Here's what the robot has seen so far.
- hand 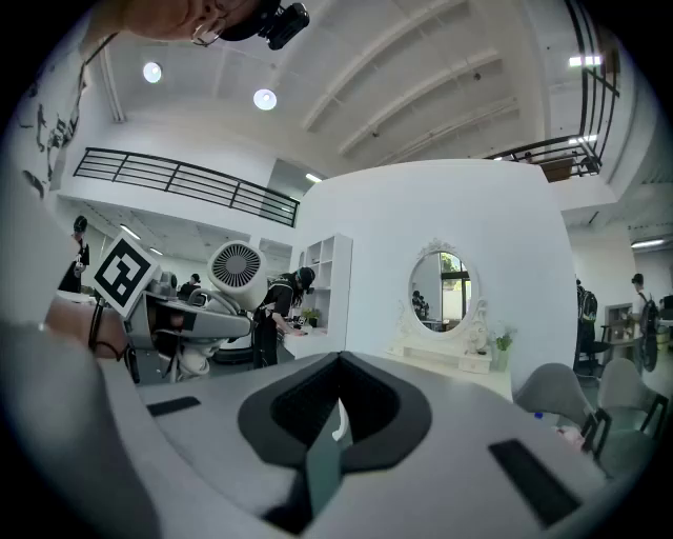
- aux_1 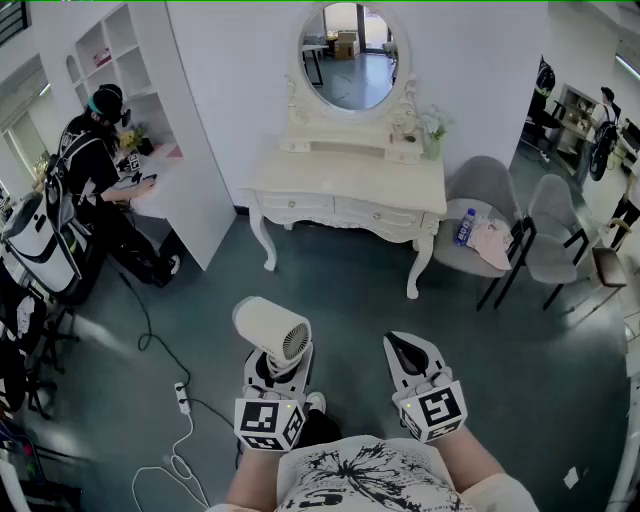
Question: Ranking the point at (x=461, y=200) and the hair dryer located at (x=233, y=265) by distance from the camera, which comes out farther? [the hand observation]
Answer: the point at (x=461, y=200)

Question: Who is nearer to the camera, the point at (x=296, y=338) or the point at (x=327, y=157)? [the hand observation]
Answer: That's the point at (x=296, y=338).

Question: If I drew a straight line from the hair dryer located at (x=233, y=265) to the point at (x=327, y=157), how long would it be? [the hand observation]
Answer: Estimated: 5.78 m.

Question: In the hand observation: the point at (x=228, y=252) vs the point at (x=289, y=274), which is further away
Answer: That's the point at (x=289, y=274).

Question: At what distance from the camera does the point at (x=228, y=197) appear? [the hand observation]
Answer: Close to 3.04 m.

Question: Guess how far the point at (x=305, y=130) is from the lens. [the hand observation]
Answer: It's 3.99 m away.

